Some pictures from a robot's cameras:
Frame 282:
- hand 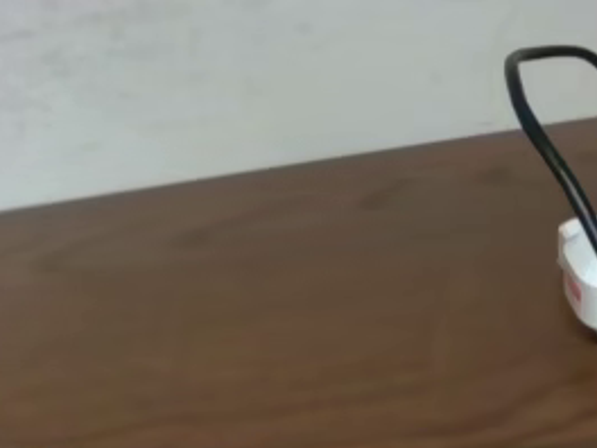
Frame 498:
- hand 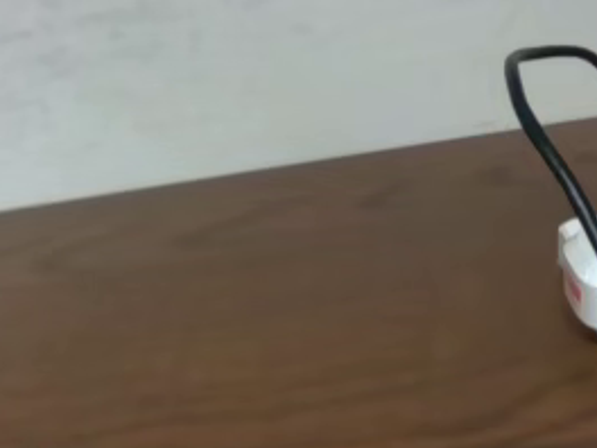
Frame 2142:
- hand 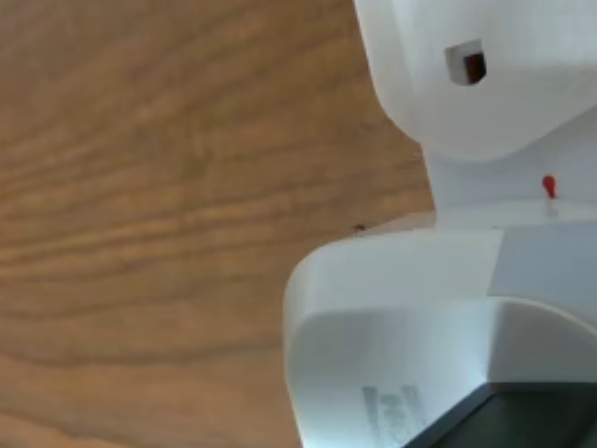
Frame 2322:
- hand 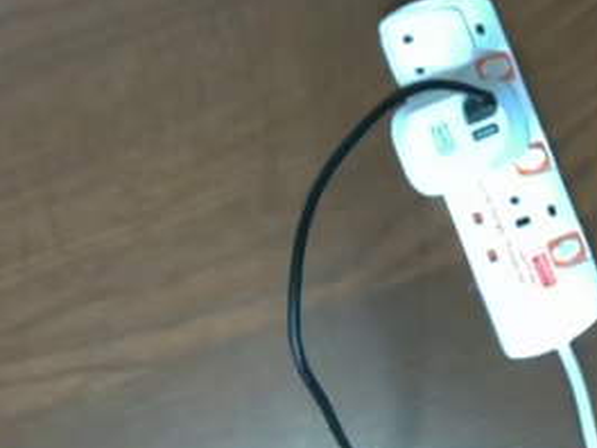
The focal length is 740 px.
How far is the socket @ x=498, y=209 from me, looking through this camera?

Roughly 15.6 inches

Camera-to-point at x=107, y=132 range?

Roughly 18.5 inches

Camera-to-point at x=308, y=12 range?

Roughly 17.7 inches

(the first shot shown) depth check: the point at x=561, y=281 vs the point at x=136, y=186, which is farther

The point at x=136, y=186

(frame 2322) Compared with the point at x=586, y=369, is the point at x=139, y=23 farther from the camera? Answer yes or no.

Yes

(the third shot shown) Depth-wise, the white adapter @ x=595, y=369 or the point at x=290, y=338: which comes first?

The white adapter @ x=595, y=369

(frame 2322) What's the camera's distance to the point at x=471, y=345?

Roughly 16.6 inches

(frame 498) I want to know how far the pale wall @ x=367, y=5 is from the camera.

Roughly 22.5 inches

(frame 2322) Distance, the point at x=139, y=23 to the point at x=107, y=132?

Roughly 2.7 inches

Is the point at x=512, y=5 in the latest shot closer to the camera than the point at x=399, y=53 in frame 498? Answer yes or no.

Yes

